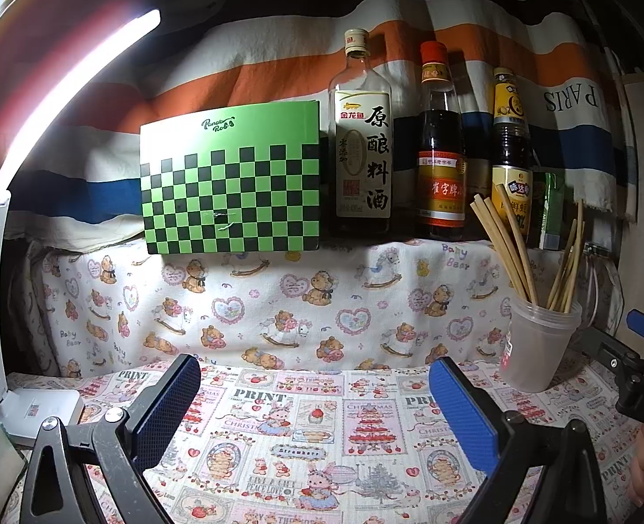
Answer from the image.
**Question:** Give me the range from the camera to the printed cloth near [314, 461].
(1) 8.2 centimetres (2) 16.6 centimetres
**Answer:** 2

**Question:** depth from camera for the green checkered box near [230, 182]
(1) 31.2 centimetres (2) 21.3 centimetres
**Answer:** 2

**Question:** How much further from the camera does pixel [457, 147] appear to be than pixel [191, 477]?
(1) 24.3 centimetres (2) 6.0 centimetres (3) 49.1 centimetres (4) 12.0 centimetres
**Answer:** 4

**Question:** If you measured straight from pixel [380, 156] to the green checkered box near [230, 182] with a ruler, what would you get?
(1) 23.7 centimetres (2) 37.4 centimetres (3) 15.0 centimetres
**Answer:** 3

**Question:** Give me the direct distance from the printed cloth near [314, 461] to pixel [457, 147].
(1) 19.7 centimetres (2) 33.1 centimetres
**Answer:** 2

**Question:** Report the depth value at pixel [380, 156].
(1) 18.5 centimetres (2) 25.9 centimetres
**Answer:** 2

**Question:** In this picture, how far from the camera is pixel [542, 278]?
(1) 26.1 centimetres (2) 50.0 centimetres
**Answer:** 1

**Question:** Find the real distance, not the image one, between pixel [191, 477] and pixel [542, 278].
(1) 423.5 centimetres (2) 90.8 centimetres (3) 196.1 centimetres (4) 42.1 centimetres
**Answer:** 4

